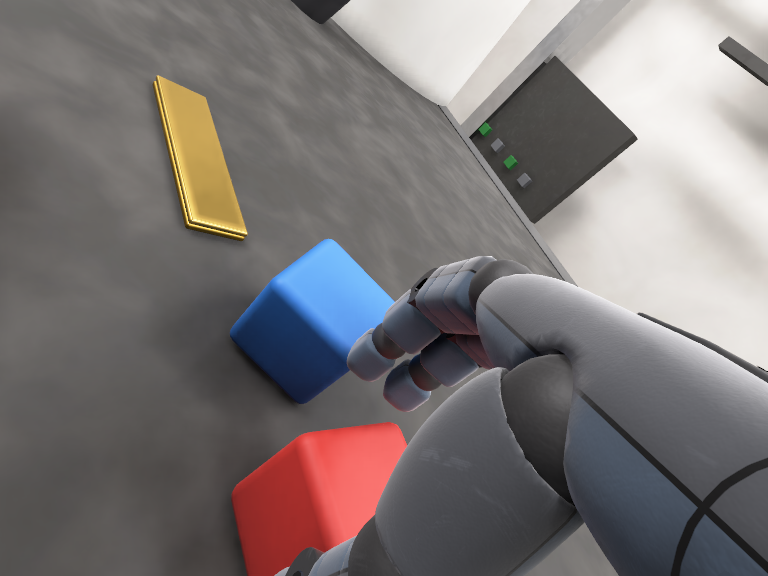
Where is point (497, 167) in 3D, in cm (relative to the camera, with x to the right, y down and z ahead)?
(57.8, -61.4, 232.7)

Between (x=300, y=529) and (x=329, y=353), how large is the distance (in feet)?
0.222

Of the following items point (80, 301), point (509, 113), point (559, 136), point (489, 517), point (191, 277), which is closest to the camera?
point (489, 517)

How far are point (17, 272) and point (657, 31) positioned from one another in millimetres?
2697

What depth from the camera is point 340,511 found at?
135mm

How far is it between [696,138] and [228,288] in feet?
7.673

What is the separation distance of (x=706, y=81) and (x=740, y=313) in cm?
100.9

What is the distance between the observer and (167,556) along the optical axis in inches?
5.62

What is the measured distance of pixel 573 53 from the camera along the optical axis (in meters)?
2.234

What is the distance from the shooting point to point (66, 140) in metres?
0.220

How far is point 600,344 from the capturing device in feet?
0.222

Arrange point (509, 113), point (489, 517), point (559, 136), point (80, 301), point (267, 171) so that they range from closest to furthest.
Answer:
point (489, 517)
point (80, 301)
point (267, 171)
point (559, 136)
point (509, 113)

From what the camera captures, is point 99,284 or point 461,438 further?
point 99,284

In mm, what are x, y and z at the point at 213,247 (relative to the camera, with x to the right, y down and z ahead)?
(-91, -22, 243)

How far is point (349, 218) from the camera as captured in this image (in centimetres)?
37.3

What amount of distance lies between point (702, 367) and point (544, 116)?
2405 mm

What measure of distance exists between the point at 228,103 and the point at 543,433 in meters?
0.362

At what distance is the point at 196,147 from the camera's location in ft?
0.902

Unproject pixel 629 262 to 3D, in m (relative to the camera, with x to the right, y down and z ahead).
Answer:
(1.118, -0.116, 2.079)

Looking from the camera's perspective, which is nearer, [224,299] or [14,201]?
[14,201]

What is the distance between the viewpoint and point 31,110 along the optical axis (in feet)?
0.711

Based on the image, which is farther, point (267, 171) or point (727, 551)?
point (267, 171)

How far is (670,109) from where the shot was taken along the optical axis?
2.052m
